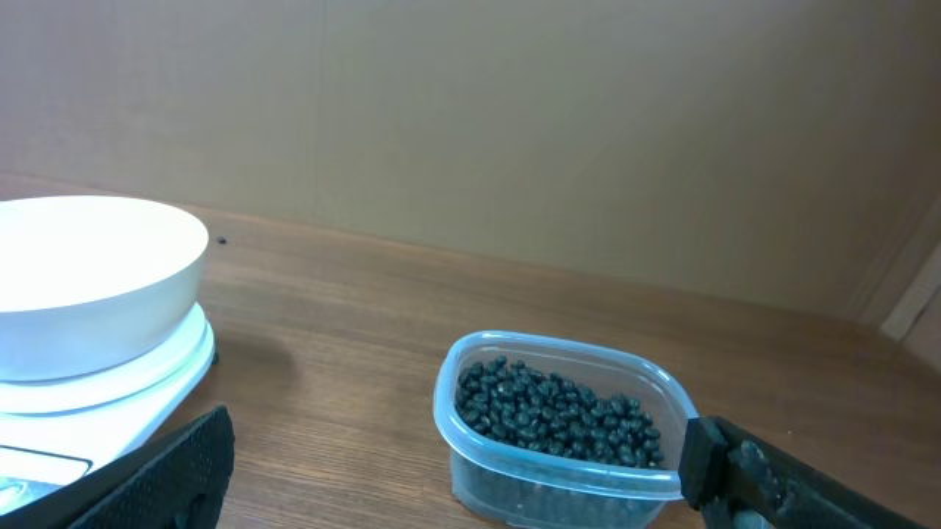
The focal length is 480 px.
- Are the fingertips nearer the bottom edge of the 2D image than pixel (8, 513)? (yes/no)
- No.
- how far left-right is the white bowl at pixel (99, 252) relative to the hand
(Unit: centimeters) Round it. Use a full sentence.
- Seen from the wrist camera, the white bowl at pixel (99, 252) is offset from the fingertips by 29 cm to the left.
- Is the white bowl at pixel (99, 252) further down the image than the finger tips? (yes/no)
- No.
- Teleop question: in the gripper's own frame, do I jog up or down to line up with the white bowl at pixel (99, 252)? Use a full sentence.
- To aim directly at the white bowl at pixel (99, 252), the end effector must shift, in its own frame, down.
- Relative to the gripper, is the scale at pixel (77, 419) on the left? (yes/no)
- yes
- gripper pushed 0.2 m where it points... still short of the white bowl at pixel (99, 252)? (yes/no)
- yes
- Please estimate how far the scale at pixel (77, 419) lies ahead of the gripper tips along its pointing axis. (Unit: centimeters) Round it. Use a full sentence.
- The along-axis distance from the fingertips to the scale at pixel (77, 419) works out to 14 cm.
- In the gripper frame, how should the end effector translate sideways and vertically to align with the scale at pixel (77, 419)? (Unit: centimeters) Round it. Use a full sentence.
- The alignment correction needed for the scale at pixel (77, 419) in the gripper's frame is 23 cm to the left and 13 cm down.
